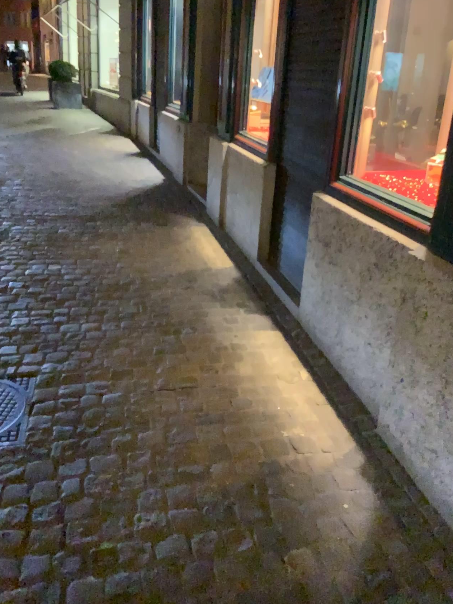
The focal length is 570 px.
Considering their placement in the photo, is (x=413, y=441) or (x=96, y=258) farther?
(x=96, y=258)

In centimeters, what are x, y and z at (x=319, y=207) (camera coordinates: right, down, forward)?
(48, -49, 293)

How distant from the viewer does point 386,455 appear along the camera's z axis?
2.18 metres

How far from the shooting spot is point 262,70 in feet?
14.2

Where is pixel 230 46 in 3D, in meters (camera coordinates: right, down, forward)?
(0.03, -2.09, 4.61)

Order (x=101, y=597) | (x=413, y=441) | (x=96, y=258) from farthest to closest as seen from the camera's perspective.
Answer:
(x=96, y=258), (x=413, y=441), (x=101, y=597)

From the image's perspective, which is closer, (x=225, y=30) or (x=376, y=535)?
(x=376, y=535)

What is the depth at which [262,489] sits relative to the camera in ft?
6.52

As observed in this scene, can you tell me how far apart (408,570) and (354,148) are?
193 centimetres

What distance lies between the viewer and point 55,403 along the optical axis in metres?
2.40

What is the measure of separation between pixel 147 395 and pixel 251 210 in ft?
6.82

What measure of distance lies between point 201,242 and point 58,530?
3.05 meters

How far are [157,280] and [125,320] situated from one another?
64 cm

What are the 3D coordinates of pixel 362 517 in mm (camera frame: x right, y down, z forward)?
(444, 701, 1889)

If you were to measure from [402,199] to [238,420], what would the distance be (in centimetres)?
113

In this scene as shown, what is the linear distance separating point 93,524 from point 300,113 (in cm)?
260

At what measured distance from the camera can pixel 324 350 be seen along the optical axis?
290 cm

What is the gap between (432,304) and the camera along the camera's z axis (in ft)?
6.22

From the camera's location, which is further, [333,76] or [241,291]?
[241,291]

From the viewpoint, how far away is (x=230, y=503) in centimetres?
193

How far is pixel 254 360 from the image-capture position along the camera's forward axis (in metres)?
2.84

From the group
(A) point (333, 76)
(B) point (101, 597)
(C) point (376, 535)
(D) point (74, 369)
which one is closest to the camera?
(B) point (101, 597)

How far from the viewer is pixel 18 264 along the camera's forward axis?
3.91 metres
